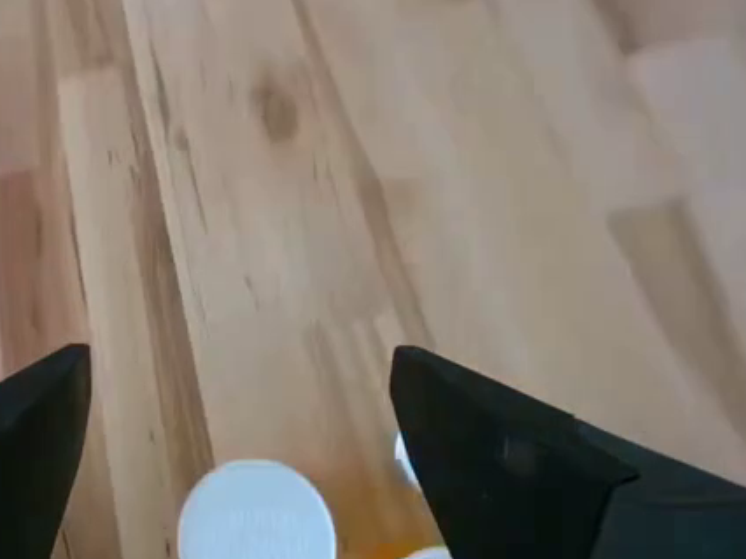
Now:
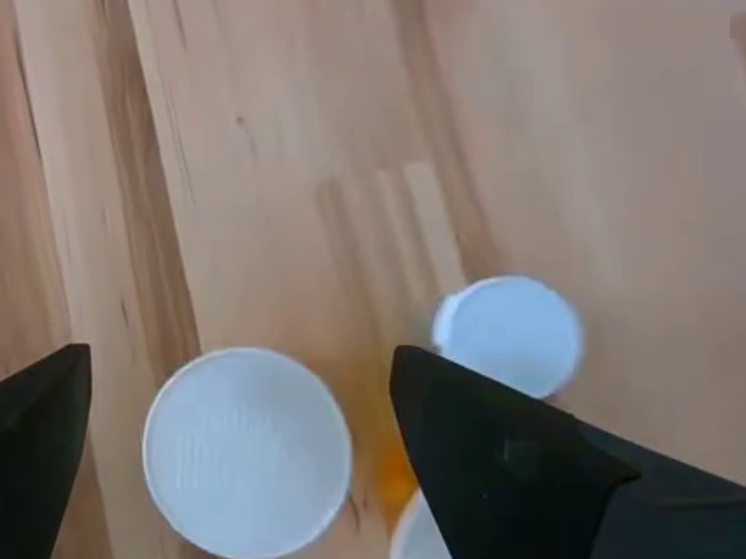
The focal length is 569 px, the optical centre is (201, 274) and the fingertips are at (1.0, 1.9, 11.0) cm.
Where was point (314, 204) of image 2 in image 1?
[303, 345]
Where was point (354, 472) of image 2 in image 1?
out of view
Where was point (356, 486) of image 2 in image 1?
out of view
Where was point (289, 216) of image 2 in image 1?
[285, 355]
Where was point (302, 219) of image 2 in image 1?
[294, 357]
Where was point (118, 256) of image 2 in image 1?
[147, 387]
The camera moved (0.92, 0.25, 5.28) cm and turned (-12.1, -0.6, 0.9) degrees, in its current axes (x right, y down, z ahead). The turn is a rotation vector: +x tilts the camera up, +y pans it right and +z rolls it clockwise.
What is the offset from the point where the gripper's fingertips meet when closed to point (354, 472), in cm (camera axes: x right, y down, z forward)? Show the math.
In image 1: out of view, so can't triangulate
Estimated depth ~ 18.1 cm
Right of the camera = (x - centre x) * depth / focal length = (354 - 201) * 18.1 / 569 = 4.9 cm
Down from the camera = (y - centre y) * depth / focal length = (472 - 274) * 18.1 / 569 = 6.3 cm
From the fingertips = (right, down, depth) - fingertips = (4.9, 6.3, 18.1) - (1.0, 1.9, 11.0) = (3.9, 4.4, 7.1) cm
Would the fingertips close on that exact spot? no
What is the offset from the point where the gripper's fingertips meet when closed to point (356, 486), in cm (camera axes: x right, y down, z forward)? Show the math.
In image 1: out of view, so can't triangulate
Estimated depth ~ 18.0 cm
Right of the camera = (x - centre x) * depth / focal length = (356 - 201) * 18.0 / 569 = 4.9 cm
Down from the camera = (y - centre y) * depth / focal length = (486 - 274) * 18.0 / 569 = 6.7 cm
From the fingertips = (right, down, depth) - fingertips = (4.9, 6.7, 18.0) - (1.0, 1.9, 11.0) = (3.9, 4.8, 7.0) cm
Would the fingertips close on that exact spot? no
